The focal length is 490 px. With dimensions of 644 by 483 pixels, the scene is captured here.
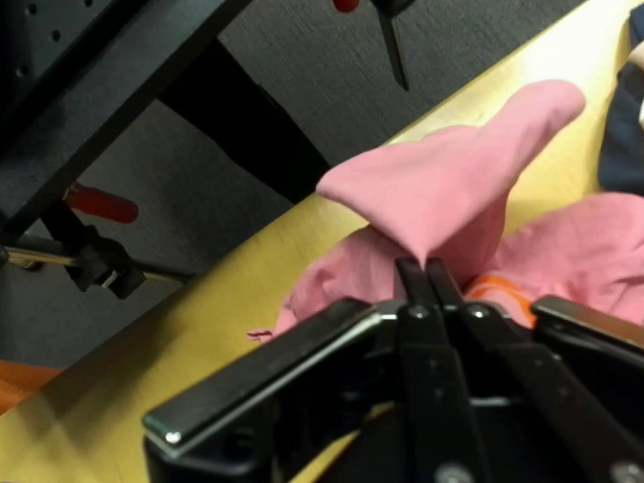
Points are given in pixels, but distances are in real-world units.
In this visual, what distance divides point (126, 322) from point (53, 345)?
257mm

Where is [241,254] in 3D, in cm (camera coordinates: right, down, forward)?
(-6.8, 1.1, 42.3)

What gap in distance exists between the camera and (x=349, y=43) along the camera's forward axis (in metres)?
1.214

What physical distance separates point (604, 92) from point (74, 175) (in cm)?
36.4

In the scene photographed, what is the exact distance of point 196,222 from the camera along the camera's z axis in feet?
4.175

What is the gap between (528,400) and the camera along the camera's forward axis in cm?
8.8

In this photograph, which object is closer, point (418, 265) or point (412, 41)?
point (418, 265)

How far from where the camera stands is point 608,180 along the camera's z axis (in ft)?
1.026

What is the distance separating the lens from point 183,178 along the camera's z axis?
1.302 meters

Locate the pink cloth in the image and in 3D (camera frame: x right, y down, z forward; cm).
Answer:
(439, 181), at (4.2, -2.2, 17.7)

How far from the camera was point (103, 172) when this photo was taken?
1.384m

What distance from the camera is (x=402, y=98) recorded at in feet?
3.791

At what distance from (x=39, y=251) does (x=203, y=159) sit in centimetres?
103.3

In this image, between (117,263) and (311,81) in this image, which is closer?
(117,263)

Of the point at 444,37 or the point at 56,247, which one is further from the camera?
the point at 444,37

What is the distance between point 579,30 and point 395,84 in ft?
2.694

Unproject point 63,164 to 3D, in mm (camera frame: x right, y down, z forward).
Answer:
(-139, -42, 270)

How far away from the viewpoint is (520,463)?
8.0cm
